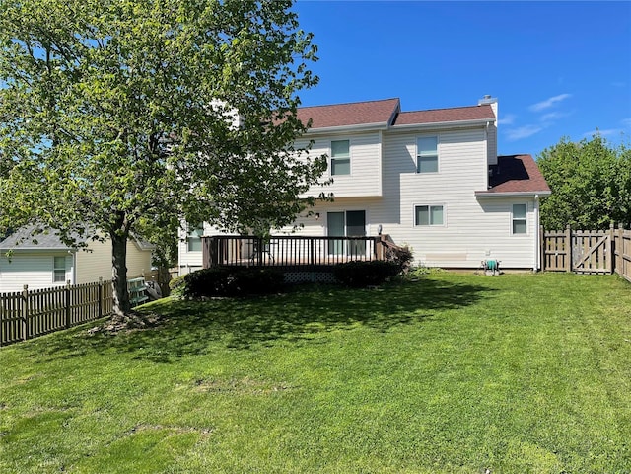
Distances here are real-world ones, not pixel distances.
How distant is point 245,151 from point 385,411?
6.20 meters

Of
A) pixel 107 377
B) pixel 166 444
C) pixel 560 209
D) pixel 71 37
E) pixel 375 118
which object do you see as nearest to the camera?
pixel 166 444

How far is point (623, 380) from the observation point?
14.8ft

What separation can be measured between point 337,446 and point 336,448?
3 centimetres

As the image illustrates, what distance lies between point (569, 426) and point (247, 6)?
30.3 feet

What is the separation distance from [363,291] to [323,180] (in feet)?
22.3

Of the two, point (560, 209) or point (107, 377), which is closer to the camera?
point (107, 377)

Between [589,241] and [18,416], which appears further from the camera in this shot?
[589,241]

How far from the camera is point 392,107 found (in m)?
18.1

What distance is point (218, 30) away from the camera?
8641 mm

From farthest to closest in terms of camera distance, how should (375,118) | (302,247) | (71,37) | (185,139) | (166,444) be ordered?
(375,118) → (302,247) → (71,37) → (185,139) → (166,444)

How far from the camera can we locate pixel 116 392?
16.5 feet

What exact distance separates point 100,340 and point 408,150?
44.4 feet

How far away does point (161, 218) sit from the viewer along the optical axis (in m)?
7.39

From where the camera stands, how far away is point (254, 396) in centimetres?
463

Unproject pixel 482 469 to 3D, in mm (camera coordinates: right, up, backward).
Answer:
(1266, -1759, -3051)

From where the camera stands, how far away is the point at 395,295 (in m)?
10.9

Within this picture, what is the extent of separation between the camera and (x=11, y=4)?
8102 mm

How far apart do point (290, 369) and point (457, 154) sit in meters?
13.7

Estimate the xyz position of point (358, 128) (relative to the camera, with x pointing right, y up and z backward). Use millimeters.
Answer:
(1769, 4453, -16609)

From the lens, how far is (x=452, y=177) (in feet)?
54.4

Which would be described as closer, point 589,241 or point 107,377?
point 107,377

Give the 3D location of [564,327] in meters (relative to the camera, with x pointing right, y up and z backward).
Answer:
(4.28, -1.55, -6.92)
